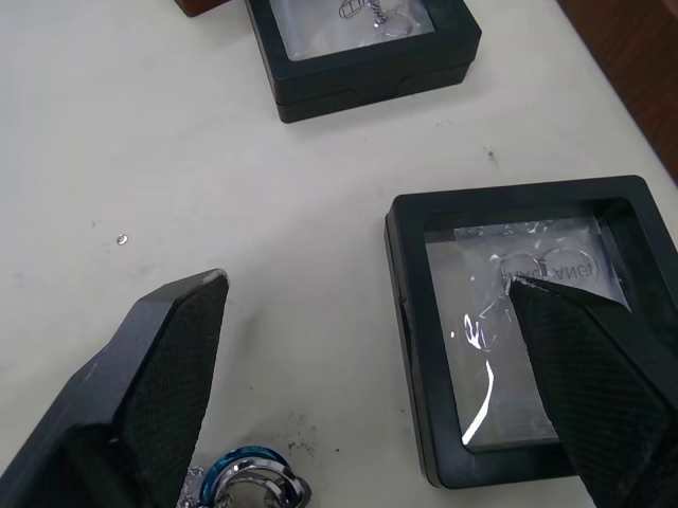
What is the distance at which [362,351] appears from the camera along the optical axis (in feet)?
0.350

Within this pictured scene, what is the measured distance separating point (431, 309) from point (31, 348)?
103mm

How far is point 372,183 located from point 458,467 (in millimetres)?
79

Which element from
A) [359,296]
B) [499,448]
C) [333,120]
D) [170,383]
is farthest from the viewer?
[333,120]

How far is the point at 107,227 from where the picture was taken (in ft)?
0.395

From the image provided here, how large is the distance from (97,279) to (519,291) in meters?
0.113

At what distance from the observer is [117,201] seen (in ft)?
0.405

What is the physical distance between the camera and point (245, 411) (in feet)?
0.332

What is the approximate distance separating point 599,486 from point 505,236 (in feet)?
0.210

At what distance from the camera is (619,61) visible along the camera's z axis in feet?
0.454

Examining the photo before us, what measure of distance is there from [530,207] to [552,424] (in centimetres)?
5.5

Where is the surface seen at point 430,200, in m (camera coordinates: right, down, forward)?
(0.025, -0.015, 0.109)

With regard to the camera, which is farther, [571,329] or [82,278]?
[82,278]

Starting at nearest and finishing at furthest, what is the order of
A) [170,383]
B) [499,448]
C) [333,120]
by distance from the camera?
[170,383], [499,448], [333,120]

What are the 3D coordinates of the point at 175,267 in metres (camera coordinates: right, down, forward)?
(-0.045, 0.003, 0.115)

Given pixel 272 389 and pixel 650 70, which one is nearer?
pixel 272 389

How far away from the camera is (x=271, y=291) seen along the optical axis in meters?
0.113

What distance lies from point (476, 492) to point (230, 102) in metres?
0.132

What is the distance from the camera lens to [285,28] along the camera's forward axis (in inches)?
5.54

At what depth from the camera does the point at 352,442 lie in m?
0.099

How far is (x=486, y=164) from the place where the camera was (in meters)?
0.131

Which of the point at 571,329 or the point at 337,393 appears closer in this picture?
the point at 571,329

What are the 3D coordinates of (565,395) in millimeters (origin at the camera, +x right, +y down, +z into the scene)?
(46, 28, 82)
